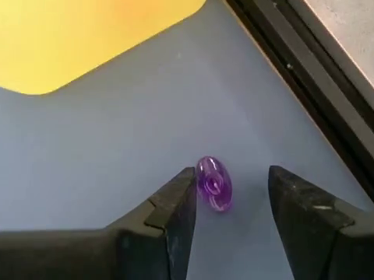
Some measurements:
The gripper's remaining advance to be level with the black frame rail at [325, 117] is 1.8cm.
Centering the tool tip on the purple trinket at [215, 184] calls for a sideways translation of 0.7cm to the left.
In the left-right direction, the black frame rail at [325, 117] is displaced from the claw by 4.4cm to the right.
